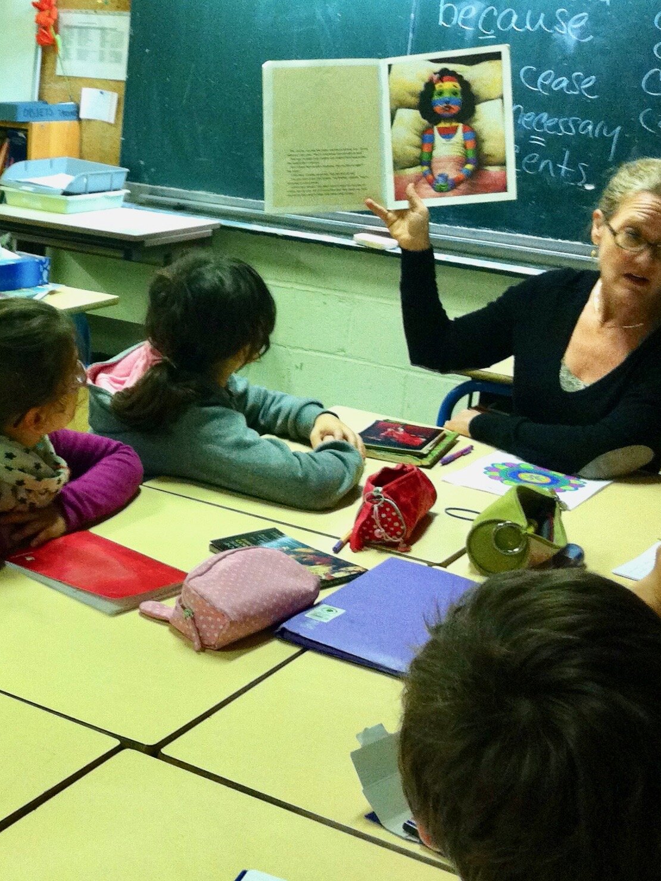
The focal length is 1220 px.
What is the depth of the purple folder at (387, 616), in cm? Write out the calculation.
Edge pixels: (277, 633), (474, 583)
Actual size ≈ 27.8 cm
Size in pixels = √((474 - 277)² + (633 - 583)²) = 203 px
Distance = focal length · actual size / size in pixels = 1220 · 27.8 / 203 = 167.1 cm
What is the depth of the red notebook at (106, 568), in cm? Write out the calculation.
Edge pixels: (6, 559), (185, 578)
Actual size ≈ 25.8 cm
Size in pixels = √((185 - 6)² + (578 - 559)²) = 180 px
Distance = focal length · actual size / size in pixels = 1220 · 25.8 / 180 = 174.9 cm
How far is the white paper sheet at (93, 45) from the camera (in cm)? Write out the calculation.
Edge pixels: (58, 45), (128, 45)
Actual size ≈ 27.3 cm
Size in pixels = 128 - 58 = 70 px
Distance = focal length · actual size / size in pixels = 1220 · 27.3 / 70 = 475.8 cm
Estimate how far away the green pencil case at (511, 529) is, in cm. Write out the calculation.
Edge pixels: (466, 539), (567, 539)
Actual size ≈ 15.3 cm
Size in pixels = 567 - 466 = 101 px
Distance = focal length · actual size / size in pixels = 1220 · 15.3 / 101 = 184.8 cm
